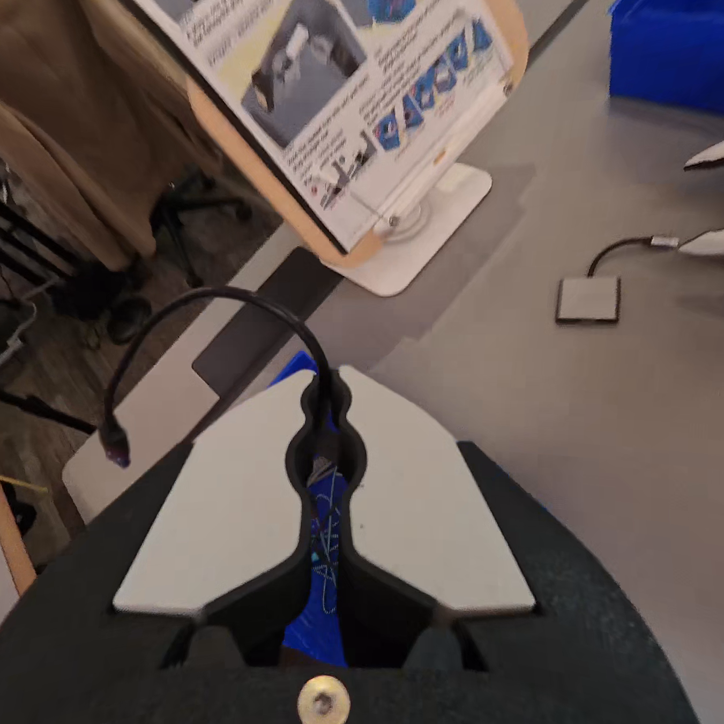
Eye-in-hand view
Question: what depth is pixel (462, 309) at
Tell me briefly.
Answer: That's 551 millimeters.

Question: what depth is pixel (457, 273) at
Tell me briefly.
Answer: That's 577 millimeters.

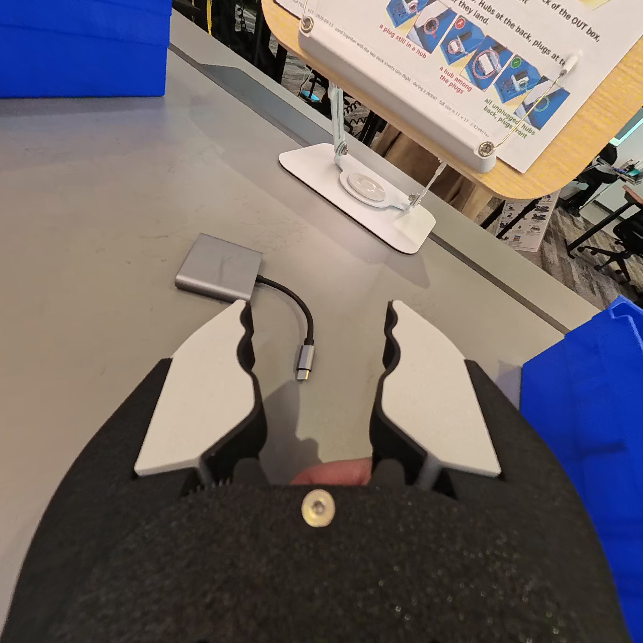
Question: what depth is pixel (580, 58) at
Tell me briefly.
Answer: That's 214 millimeters.

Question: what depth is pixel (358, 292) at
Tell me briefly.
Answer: That's 266 millimeters.

